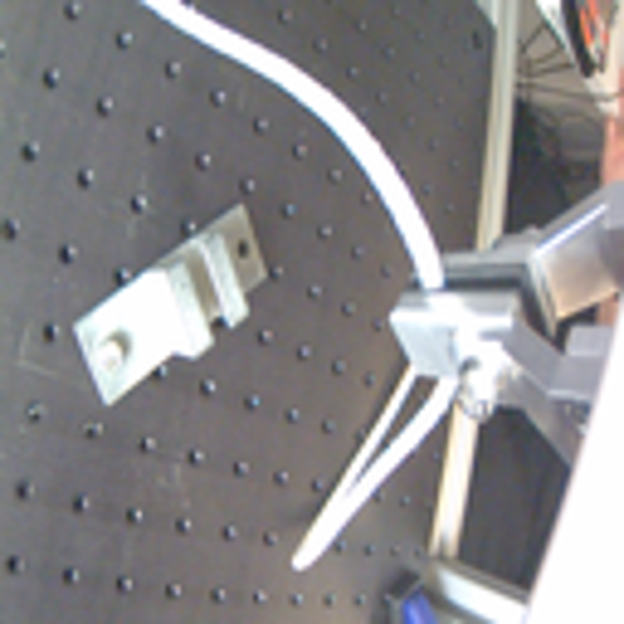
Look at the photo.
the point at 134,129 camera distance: 208 millimeters
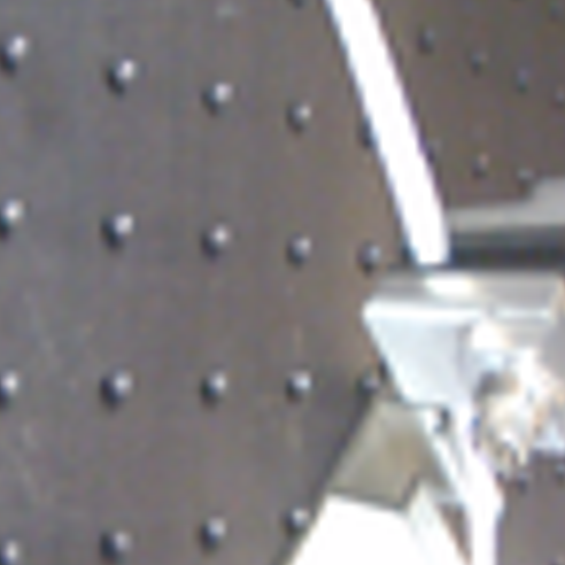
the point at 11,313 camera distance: 150 millimeters
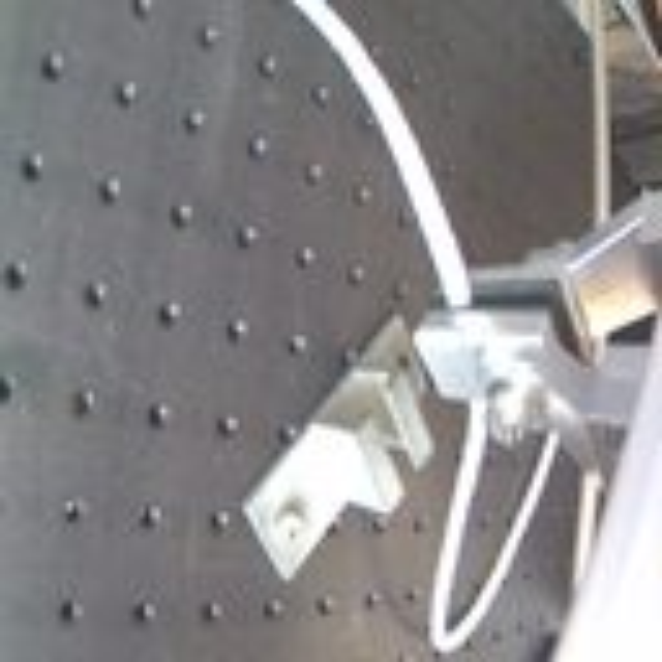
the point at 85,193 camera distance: 153 millimeters
